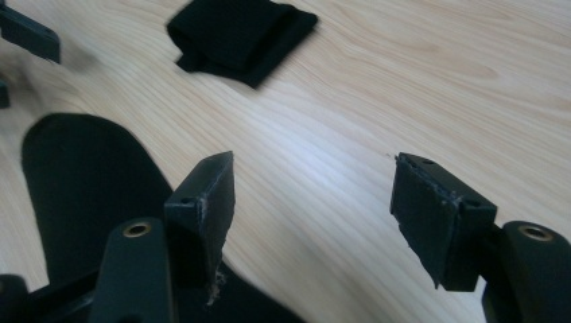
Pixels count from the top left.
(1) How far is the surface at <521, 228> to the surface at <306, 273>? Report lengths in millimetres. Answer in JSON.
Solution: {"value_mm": 101}
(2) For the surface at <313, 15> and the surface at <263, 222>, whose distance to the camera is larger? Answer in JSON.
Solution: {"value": "surface at <313, 15>"}
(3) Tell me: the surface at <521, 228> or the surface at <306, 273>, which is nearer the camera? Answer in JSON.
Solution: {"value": "surface at <521, 228>"}
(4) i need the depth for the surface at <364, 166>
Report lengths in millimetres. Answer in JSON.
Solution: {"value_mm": 174}
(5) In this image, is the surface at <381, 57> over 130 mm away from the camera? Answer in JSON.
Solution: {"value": true}
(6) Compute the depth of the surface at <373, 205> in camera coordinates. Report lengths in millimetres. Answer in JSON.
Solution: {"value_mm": 161}
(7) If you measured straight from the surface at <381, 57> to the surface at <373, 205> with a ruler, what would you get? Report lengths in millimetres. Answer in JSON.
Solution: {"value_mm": 119}
